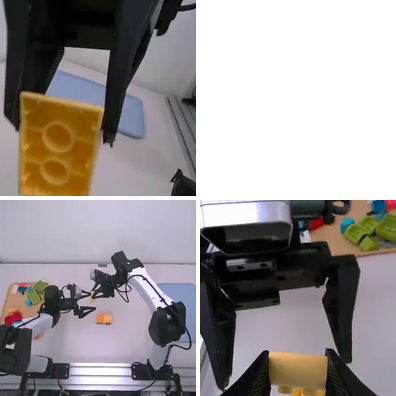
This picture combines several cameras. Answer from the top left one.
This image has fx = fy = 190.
<question>To point the jaws dead-on at the held block at (57,150), how much should they move horizontally and vertically in the end effector's frame? [m]</question>
<answer>left by 0.009; up by 0.025</answer>
<question>please estimate depth for the held block at (57,150)
[m] Just the number.</question>
<answer>0.079</answer>
